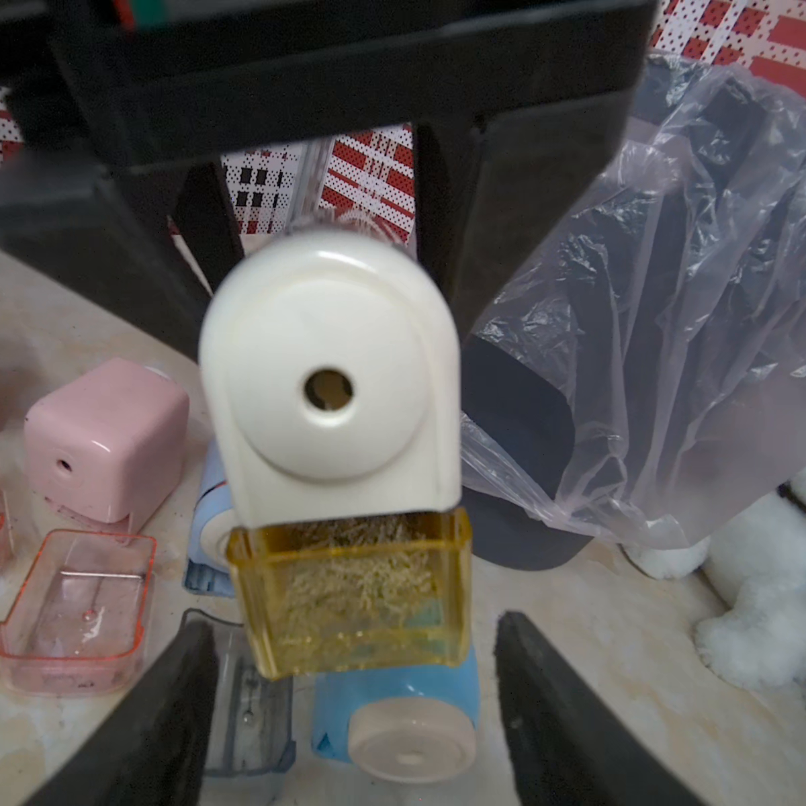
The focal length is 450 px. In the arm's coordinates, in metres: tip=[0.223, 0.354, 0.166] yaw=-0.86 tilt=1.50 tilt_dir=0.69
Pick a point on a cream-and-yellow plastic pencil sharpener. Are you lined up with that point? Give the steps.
Cream-and-yellow plastic pencil sharpener: pixel (329, 391)
Where the gripper would land if lowered straight down: (354, 654)
Offset right in the picture ≈ -0.019 m
Offset up in the picture ≈ 0.013 m
Picture right, in the arm's axes = (cos(yaw), sin(yaw)) = (cos(-0.86), sin(-0.86)) = (0.652, -0.758)
Picture up, in the arm's axes = (-sin(yaw), cos(yaw)) = (0.758, 0.652)
Move = offset right × picture right + offset up × picture up = -0.019 × (0.652, -0.758) + 0.013 × (0.758, 0.652) = (-0.003, 0.023) m
Goal = tip + move = (0.223, 0.354) + (-0.003, 0.023) = (0.220, 0.377) m
Length of the move = √((-0.003)² + 0.023²) = 0.023 m
Lined up (within 0.02 m)? 0.023 ≥ 0.02, so no
